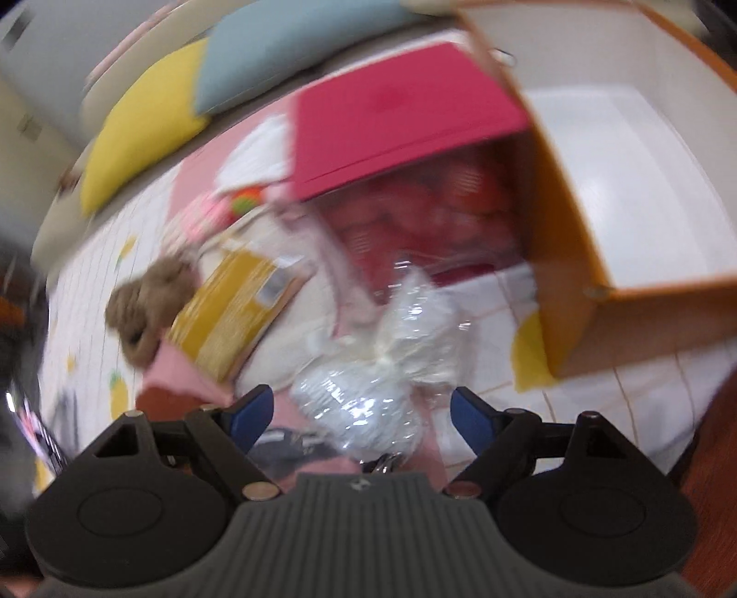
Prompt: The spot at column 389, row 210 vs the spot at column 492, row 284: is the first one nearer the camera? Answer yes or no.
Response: Yes.

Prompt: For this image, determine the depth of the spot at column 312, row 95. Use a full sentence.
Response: In camera coordinates, the spot at column 312, row 95 has a depth of 191 millimeters.

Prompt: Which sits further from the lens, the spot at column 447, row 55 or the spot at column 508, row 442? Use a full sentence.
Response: Between the spot at column 508, row 442 and the spot at column 447, row 55, the one lying at greater depth is the spot at column 447, row 55.

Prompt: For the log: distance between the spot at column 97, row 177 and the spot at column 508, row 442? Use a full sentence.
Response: The distance of the spot at column 97, row 177 from the spot at column 508, row 442 is about 857 millimeters.

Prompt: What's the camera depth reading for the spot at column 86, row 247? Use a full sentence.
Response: Seen from the camera, the spot at column 86, row 247 lies at a depth of 577 millimeters.

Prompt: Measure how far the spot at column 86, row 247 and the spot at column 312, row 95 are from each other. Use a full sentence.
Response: distance from the spot at column 86, row 247 to the spot at column 312, row 95 is roughly 701 millimeters

